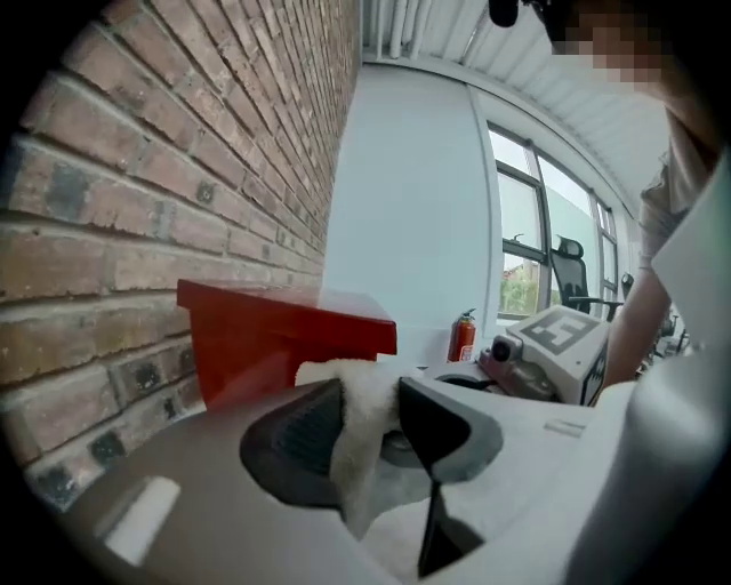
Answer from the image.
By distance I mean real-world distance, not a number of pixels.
What is the Euclidean distance between the spot at 434,226 and the spot at 472,155? around 27.8 inches
What is the Euclidean distance between the spot at 472,269 and the spot at 338,242? around 33.3 inches
What is the Euclidean distance between the spot at 395,299 and the spot at 306,256? around 21.9 inches
Quick one: depth of the spot at 519,287? around 52.1 inches
distance camera the spot at 434,226 around 38.4 inches
What is the depth value of the spot at 338,242? around 38.5 inches
between the spot at 306,256 and the spot at 472,269 which is further from camera the spot at 472,269
